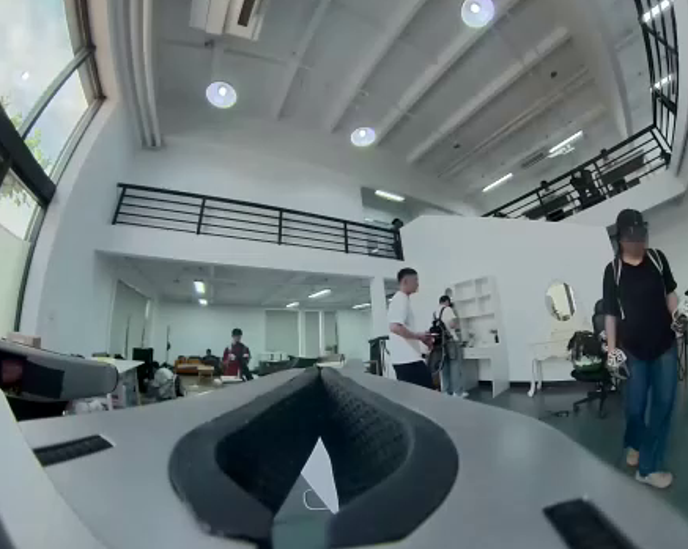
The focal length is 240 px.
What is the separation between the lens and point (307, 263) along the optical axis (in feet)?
14.47

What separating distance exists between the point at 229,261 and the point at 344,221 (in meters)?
2.58

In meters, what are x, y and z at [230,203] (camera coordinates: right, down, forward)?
(-2.108, -1.310, 4.030)

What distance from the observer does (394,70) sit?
13.071ft

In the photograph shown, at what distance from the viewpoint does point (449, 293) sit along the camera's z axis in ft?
14.12

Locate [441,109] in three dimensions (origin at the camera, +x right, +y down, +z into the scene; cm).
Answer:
(246.4, -398.2, 489.4)

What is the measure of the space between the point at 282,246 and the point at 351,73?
3.87 m

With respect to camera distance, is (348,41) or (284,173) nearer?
(348,41)

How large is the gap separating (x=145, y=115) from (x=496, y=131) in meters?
8.09

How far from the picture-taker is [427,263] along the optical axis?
4.94 metres

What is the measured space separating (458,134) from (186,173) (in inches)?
259.91

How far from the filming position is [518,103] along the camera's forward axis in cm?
430.8

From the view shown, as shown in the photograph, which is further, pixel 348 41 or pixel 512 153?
pixel 512 153

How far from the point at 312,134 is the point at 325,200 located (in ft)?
6.04

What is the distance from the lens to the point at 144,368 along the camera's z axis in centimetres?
399.9

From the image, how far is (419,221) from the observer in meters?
5.17

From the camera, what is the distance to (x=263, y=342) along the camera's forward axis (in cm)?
789.5

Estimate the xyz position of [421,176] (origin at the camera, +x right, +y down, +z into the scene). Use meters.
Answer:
(2.383, -2.933, 6.786)

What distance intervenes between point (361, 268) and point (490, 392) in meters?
3.22

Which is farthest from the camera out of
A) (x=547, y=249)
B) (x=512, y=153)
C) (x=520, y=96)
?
(x=512, y=153)

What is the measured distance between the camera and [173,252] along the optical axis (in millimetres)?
3304

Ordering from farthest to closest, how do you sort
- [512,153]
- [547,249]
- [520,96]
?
[512,153] > [520,96] > [547,249]

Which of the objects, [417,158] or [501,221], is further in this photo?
[417,158]
